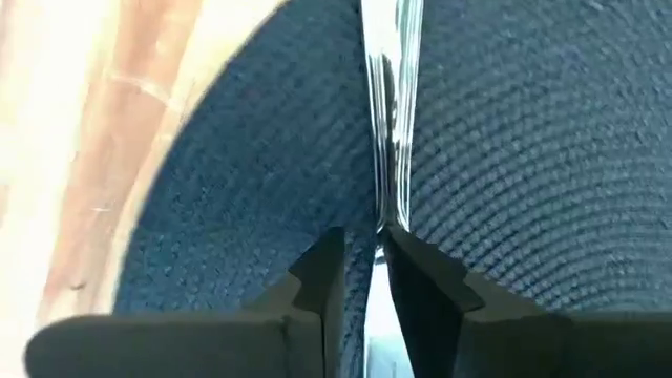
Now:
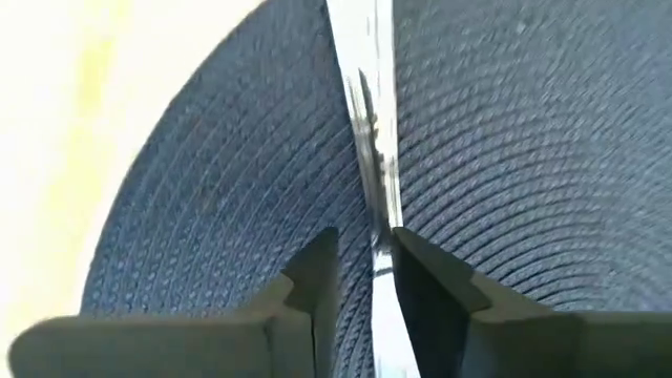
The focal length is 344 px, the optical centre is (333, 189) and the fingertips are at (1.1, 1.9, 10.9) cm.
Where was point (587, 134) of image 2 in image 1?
[657, 126]
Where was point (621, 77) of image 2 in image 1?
out of view
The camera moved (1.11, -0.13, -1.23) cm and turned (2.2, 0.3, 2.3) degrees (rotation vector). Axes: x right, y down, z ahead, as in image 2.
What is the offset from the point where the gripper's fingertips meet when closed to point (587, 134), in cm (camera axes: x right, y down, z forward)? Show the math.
Same point in image 1: (657, 126)
Lens distortion: small
Corrected for the turn = (657, 126) rotated by (-2.2, -0.3, -2.3) degrees = (649, 127)
Disparity in x = 649 − 587 = 62 px
Pixels from centre = 649 − 333 = 316 px
Depth = (focal length × move right − pixels from centre × move ahead) / disparity = (344 × 1.11 − 316 × (-1.23)) / 62 = (381.84 − (-388.68)) / 62 = 770.52 / 62 = 12.4 cm
Right of the camera = (x − centre x) × depth / focal length = (587 − 333) × 12.4 / 344 = 9.2 cm
Down from the camera = (y − centre y) × depth / focal length = (134 − 189) × 12.4 / 344 = -2.0 cm
Offset = (right, down, depth) − fingertips = (9.2, -2.0, 12.4) − (1.1, 1.9, 10.9) = (8.1, -3.9, 1.5) cm
Between the fingers? no
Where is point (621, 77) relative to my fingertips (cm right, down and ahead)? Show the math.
Same point in image 1: out of view, so can't triangulate
Depth by eye ≈ 12.4 cm
Right of the camera = (x − centre x) × depth / focal length = (621 − 333) × 12.4 / 344 = 10.4 cm
Down from the camera = (y − centre y) × depth / focal length = (77 − 189) × 12.4 / 344 = -4.0 cm
Offset = (right, down, depth) − fingertips = (10.4, -4.0, 12.4) − (1.1, 1.9, 10.9) = (9.3, -5.9, 1.5) cm
Between the fingers? no
